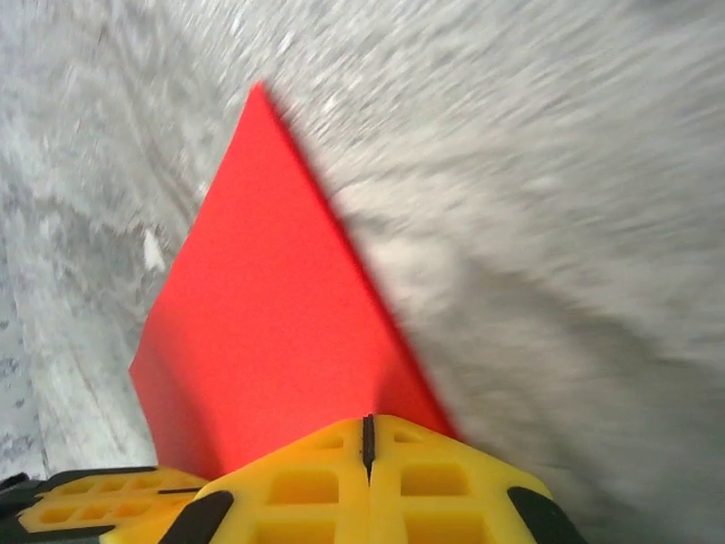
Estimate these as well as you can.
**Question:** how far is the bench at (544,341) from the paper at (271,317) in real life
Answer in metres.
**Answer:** 0.075 m

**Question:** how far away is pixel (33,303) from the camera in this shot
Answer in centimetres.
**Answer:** 45.2 cm

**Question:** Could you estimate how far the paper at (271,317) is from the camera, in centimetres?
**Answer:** 12.0 cm

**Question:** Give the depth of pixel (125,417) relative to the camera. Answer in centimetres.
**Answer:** 25.6 cm

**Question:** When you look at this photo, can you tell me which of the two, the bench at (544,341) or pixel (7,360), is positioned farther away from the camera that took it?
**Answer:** pixel (7,360)

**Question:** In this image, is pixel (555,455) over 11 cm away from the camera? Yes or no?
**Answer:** no

